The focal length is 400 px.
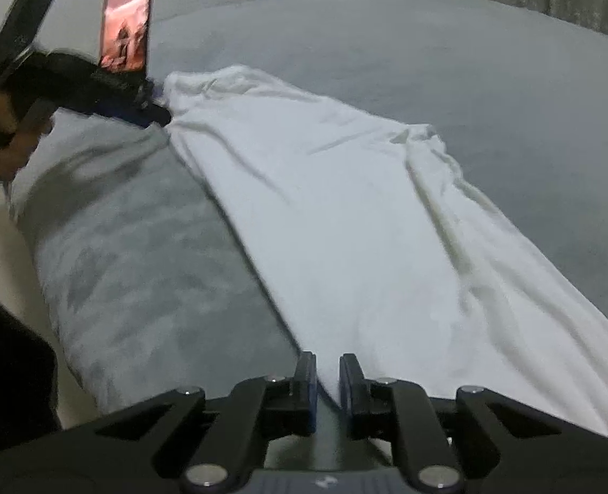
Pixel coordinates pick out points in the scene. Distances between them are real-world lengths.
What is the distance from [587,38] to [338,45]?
853 millimetres

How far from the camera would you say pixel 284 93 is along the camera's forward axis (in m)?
0.413

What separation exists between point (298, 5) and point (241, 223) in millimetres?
1012

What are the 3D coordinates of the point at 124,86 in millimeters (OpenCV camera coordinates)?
(-144, -129, 275)

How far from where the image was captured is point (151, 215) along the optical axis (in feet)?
0.915

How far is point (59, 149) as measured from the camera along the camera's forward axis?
0.404m

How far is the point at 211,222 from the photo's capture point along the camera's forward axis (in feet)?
0.871

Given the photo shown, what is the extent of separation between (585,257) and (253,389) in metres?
0.231

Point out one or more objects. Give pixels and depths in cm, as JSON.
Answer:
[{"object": "garment", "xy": [346, 209], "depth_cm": 26.2}]

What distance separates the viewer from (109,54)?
1.469 feet

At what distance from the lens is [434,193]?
0.858 ft

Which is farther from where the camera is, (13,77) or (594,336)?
(13,77)

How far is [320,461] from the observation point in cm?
14.4

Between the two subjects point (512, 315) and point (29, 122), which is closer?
point (512, 315)

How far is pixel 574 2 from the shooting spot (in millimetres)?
1560

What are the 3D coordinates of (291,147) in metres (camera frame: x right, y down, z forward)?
(-0.011, -0.084, 0.329)

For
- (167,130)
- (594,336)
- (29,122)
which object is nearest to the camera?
(594,336)

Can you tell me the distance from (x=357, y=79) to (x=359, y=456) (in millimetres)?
434
